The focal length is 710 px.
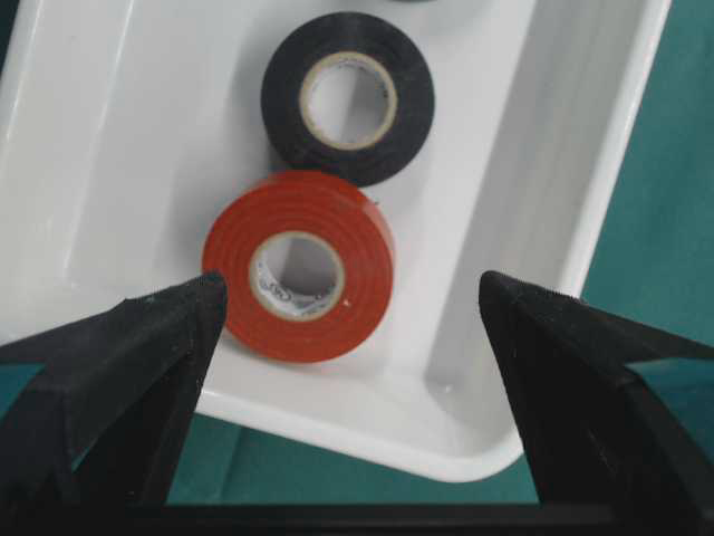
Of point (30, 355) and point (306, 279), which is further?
point (306, 279)

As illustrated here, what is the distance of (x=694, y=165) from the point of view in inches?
11.62

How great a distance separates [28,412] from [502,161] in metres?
0.24

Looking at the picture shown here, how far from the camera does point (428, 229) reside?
0.973 ft

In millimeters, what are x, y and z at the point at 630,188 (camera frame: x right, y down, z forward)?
(119, -31, 296)

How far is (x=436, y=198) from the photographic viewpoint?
0.29m

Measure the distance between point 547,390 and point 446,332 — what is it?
170 mm

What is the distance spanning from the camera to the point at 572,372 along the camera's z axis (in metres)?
0.11

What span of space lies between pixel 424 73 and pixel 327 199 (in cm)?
6.2

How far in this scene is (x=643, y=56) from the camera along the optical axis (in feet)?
0.82

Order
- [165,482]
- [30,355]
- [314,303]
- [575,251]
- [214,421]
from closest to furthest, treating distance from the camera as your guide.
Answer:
1. [30,355]
2. [165,482]
3. [575,251]
4. [314,303]
5. [214,421]

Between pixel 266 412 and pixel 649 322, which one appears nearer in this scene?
pixel 266 412

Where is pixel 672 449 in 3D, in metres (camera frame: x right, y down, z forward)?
(0.041, 0.023, 0.088)

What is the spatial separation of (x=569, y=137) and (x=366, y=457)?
14.3cm

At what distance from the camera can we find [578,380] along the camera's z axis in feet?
0.35

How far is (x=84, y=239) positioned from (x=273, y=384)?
10.2 centimetres

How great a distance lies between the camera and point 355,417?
0.27 m

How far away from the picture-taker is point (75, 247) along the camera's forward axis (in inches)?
11.76

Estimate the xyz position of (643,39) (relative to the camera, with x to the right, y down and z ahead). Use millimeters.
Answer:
(105, -79, 249)

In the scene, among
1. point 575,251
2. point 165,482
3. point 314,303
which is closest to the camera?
point 165,482

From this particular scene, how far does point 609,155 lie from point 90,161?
204 mm

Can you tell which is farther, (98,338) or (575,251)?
(575,251)

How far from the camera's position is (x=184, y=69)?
29.1cm
